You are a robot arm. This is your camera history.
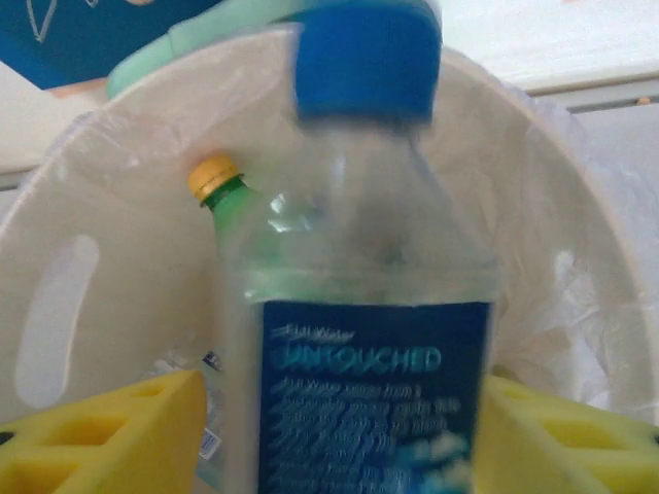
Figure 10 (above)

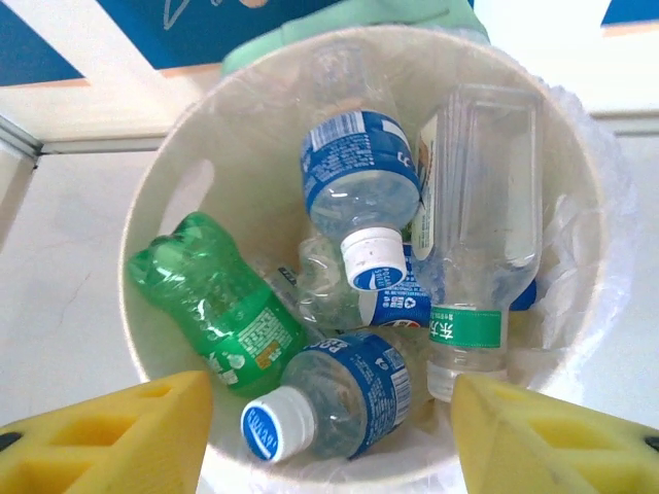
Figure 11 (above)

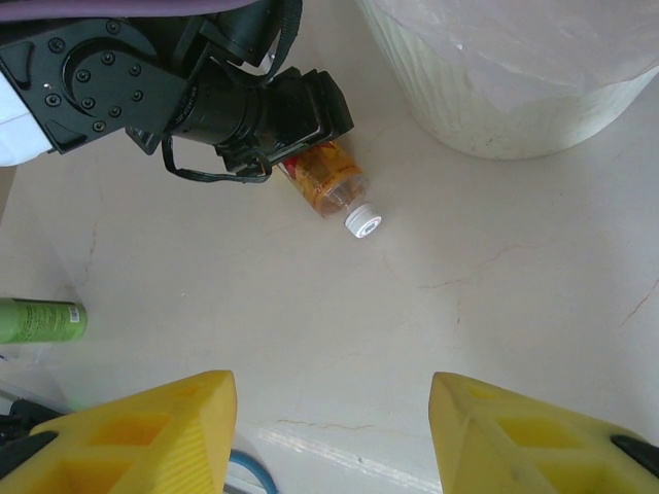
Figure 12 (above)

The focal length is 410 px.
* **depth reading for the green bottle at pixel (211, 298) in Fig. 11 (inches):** 9.2
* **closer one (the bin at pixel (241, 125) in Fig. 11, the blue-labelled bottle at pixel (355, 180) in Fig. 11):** blue-labelled bottle
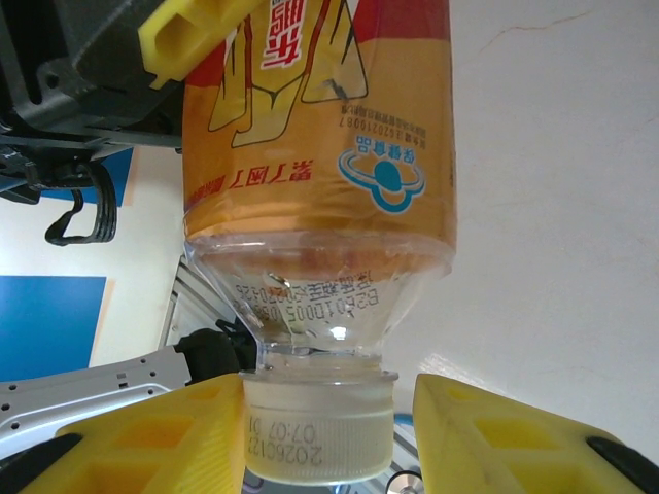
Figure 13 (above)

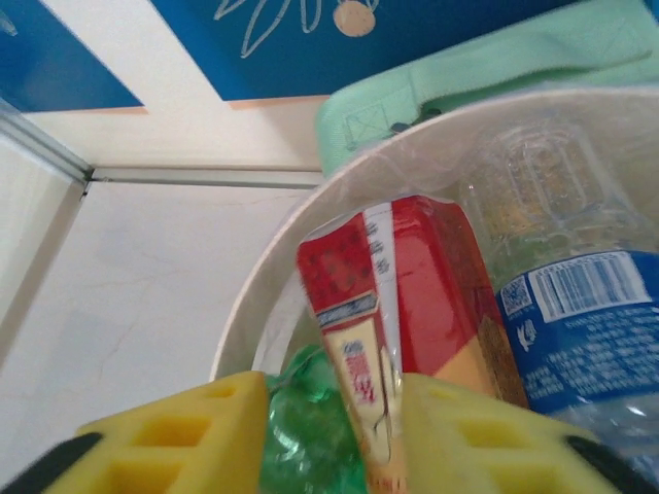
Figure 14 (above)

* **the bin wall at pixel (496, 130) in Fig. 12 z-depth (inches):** 12.0
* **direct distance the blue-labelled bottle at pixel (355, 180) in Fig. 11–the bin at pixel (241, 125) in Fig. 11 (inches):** 5.2
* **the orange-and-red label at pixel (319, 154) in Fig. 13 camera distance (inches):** 2.8
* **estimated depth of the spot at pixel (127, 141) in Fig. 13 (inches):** 4.2
